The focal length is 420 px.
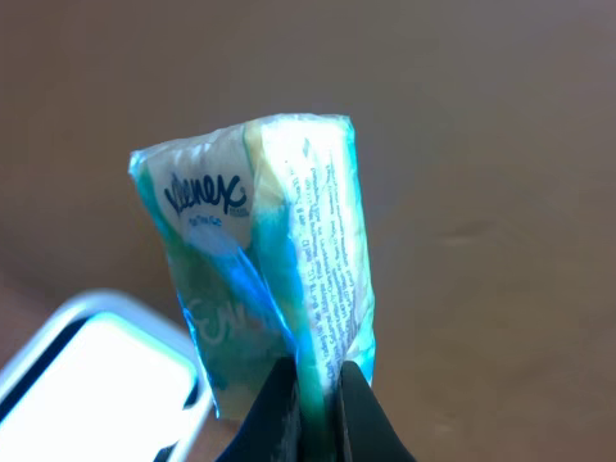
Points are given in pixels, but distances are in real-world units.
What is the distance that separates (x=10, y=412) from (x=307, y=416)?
16.1cm

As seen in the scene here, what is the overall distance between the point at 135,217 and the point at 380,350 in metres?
0.172

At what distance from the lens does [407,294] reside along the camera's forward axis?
23.8cm

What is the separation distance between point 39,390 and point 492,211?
0.727 feet

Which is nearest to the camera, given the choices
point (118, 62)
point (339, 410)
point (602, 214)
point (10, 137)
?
point (339, 410)

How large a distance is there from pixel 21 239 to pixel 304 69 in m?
0.224

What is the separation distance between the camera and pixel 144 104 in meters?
0.225

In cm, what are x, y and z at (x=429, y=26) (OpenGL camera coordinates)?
(5.3, 8.9, -17.7)

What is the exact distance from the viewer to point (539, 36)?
0.170 m

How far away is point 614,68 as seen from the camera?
0.555 feet

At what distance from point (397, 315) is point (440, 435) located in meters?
0.108

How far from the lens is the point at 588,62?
0.170 m

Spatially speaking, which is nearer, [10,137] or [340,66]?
[340,66]

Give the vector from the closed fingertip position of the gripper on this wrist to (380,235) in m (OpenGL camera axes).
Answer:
(0.035, 0.032, -0.130)

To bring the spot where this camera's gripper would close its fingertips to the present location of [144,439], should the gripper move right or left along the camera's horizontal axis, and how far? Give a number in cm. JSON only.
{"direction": "left", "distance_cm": 7.8}

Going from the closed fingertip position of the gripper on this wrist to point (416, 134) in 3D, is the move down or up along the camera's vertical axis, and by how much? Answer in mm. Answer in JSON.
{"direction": "up", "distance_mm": 81}

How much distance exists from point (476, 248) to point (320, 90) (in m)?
0.115

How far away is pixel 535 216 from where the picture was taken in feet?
0.665

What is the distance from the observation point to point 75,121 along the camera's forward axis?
0.240 meters

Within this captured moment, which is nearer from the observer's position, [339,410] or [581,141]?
[339,410]

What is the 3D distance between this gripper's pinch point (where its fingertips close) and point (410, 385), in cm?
19.6

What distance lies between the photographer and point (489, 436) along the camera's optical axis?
0.277 meters

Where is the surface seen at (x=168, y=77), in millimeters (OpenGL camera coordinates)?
(-71, 78, -215)

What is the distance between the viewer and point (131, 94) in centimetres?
22.5

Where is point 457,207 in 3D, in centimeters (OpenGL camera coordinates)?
(7.6, 1.2, -20.9)

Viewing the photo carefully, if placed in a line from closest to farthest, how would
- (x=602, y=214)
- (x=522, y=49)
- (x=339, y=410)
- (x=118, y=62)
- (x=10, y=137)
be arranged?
1. (x=339, y=410)
2. (x=522, y=49)
3. (x=602, y=214)
4. (x=118, y=62)
5. (x=10, y=137)
